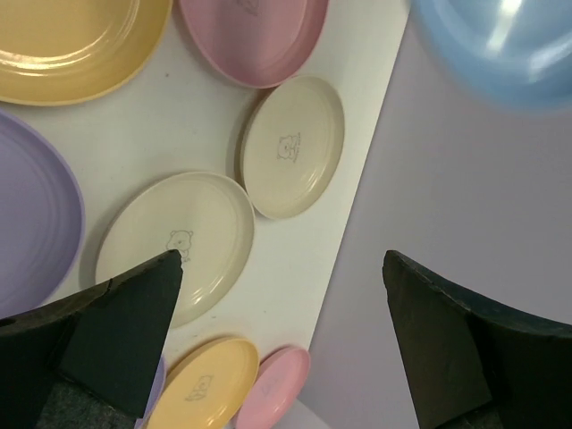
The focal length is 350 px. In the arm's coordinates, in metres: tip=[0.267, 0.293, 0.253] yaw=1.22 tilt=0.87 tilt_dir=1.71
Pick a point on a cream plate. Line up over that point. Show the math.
Cream plate: at (197, 214)
Going straight down, the gripper lands at: (84, 139)
Offset right in the picture ≈ 0.095 m
Offset up in the picture ≈ -0.111 m
Picture right, in the arm's axes = (cos(yaw), sin(yaw)) = (cos(1.22), sin(1.22)) = (0.344, 0.939)
Picture up, in the arm's axes = (-sin(yaw), cos(yaw)) = (-0.939, 0.344)
Move = offset right * picture right + offset up * picture up = 0.095 * (0.344, 0.939) + (-0.111) * (-0.939, 0.344) = (0.137, 0.051) m
Target = tip + move = (0.267, 0.293) + (0.137, 0.051) = (0.404, 0.344) m
Distance to move = sqrt(0.137^2 + 0.051^2) = 0.146 m
Lined up to begin with (within 0.02 m)? 0.146 >= 0.02, so no
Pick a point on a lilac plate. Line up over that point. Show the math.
Lilac plate: at (42, 216)
Going straight down, the gripper lands at: (84, 139)
Offset right in the picture ≈ -0.048 m
Offset up in the picture ≈ -0.054 m
Picture right, in the arm's axes = (cos(yaw), sin(yaw)) = (cos(1.22), sin(1.22)) = (0.344, 0.939)
Picture up, in the arm's axes = (-sin(yaw), cos(yaw)) = (-0.939, 0.344)
Move = offset right * picture right + offset up * picture up = -0.048 * (0.344, 0.939) + (-0.054) * (-0.939, 0.344) = (0.034, -0.064) m
Target = tip + move = (0.267, 0.293) + (0.034, -0.064) = (0.301, 0.229) m
Distance to move = sqrt(0.034^2 + (-0.064)^2) = 0.072 m
Lined up to begin with (within 0.02 m)? 0.072 >= 0.02, so no
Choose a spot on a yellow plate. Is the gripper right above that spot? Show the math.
Yellow plate: at (68, 51)
Going straight down, the gripper lands at: (84, 139)
Offset right in the picture ≈ 0.005 m, ignoring height (the point only appears left of the landing spot because of the viewpoint)
Offset up in the picture ≈ 0.068 m
Picture right, in the arm's axes = (cos(yaw), sin(yaw)) = (cos(1.22), sin(1.22)) = (0.344, 0.939)
Picture up, in the arm's axes = (-sin(yaw), cos(yaw)) = (-0.939, 0.344)
Move = offset right * picture right + offset up * picture up = 0.005 * (0.344, 0.939) + 0.068 * (-0.939, 0.344) = (-0.062, 0.028) m
Target = tip + move = (0.267, 0.293) + (-0.062, 0.028) = (0.205, 0.321) m
Distance to move = sqrt((-0.062)^2 + 0.028^2) = 0.068 m
Lined up (within 0.02 m)? 0.068 >= 0.02, so no
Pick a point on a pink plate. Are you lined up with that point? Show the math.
Pink plate: at (256, 42)
Going straight down, the gripper lands at: (84, 139)
Offset right in the picture ≈ 0.196 m
Offset up in the picture ≈ 0.065 m
Picture right, in the arm's axes = (cos(yaw), sin(yaw)) = (cos(1.22), sin(1.22)) = (0.344, 0.939)
Picture up, in the arm's axes = (-sin(yaw), cos(yaw)) = (-0.939, 0.344)
Move = offset right * picture right + offset up * picture up = 0.196 * (0.344, 0.939) + 0.065 * (-0.939, 0.344) = (0.006, 0.206) m
Target = tip + move = (0.267, 0.293) + (0.006, 0.206) = (0.273, 0.499) m
Distance to move = sqrt(0.006^2 + 0.206^2) = 0.206 m
Lined up (within 0.02 m)? 0.206 >= 0.02, so no
